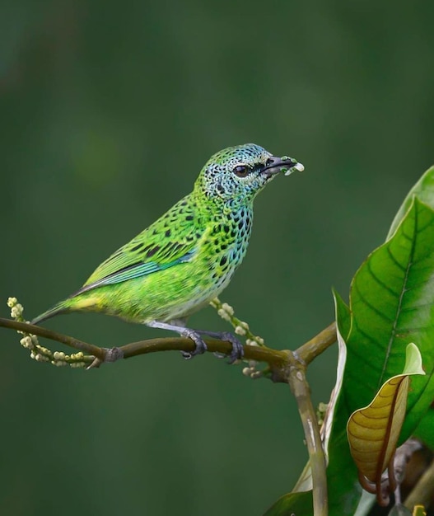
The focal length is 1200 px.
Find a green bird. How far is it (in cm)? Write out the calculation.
Location: (185, 250)
Endpoints: (39, 321), (277, 158)
Size in the image = √((277 - 39)² + (321 - 158)²) = 288 px
Physical size ≈ 11.8 cm
Depth = focal length · physical size / size in the image = 1200 · 11.8 / 288 = 49.2 cm
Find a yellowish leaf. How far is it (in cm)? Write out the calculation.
Location: (381, 422)
Endpoints: (360, 471), (414, 344)
Size in the image = √((414 - 360)² + (471 - 344)²) = 138 px
Physical size ≈ 4.9 cm
Depth = focal length · physical size / size in the image = 1200 · 4.9 / 138 = 42.6 cm
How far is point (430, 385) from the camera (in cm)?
44.6
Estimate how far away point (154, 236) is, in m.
0.502
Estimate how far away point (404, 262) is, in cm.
42.6
